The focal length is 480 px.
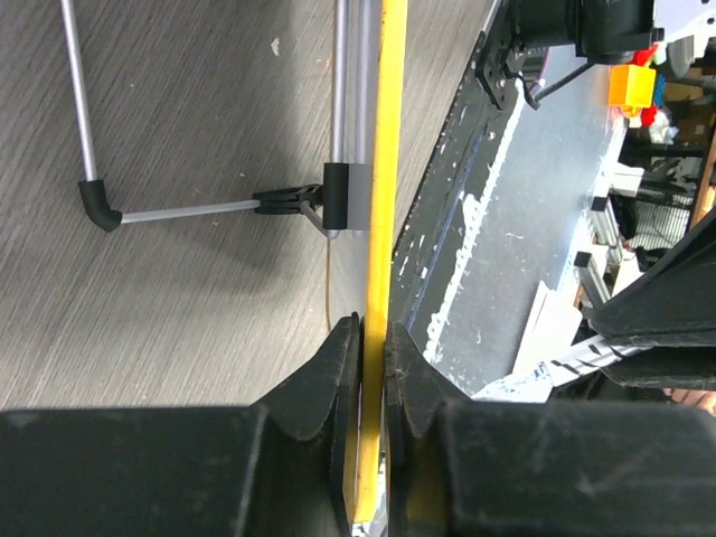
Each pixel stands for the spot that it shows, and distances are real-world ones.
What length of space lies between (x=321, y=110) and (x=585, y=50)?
0.968ft

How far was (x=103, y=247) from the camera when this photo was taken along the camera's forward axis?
24.8cm

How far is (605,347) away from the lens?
15.3 cm

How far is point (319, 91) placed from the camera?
0.337m

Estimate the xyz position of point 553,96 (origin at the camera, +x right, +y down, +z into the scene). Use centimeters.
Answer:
(26.7, -23.5, 64.9)

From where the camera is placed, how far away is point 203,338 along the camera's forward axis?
30.2cm

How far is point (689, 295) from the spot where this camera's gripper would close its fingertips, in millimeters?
99

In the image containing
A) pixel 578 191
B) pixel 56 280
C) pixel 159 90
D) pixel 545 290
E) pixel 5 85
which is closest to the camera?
pixel 5 85

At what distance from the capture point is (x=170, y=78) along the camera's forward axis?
0.257 meters

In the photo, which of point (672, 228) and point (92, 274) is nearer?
point (92, 274)

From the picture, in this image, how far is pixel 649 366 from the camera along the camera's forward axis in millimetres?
150

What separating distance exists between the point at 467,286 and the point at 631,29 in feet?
0.972

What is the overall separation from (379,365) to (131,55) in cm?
20.9

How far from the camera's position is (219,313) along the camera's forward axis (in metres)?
0.308

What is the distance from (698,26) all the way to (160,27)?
430 millimetres

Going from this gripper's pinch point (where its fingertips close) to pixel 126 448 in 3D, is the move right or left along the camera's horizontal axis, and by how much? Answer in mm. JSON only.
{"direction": "left", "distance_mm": 19}

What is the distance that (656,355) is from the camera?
150 millimetres

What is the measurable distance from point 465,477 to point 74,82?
0.253m

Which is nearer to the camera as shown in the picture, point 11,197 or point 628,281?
point 11,197

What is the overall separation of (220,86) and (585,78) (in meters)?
0.663

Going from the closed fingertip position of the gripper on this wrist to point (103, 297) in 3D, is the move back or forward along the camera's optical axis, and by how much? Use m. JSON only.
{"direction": "forward", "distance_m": 0.103}

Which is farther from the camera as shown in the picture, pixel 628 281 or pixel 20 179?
pixel 628 281

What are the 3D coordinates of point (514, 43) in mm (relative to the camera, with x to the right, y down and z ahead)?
(169, -243, 513)

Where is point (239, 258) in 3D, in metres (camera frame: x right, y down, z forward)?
(-0.075, -0.006, 0.312)

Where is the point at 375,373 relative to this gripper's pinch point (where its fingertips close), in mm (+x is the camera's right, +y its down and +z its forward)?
(1, 9, -21)

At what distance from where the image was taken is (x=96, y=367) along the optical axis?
256 mm

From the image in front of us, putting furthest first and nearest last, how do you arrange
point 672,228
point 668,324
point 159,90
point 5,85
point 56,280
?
point 672,228 → point 159,90 → point 56,280 → point 5,85 → point 668,324
